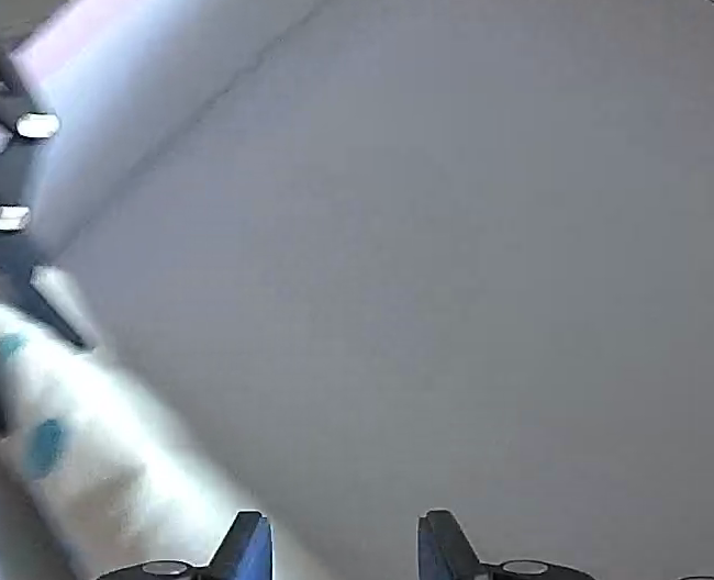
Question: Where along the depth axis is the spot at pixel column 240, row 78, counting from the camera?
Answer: 44 centimetres

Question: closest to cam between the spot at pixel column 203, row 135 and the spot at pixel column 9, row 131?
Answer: The spot at pixel column 9, row 131

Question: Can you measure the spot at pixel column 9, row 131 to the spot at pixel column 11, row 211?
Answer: 3 centimetres

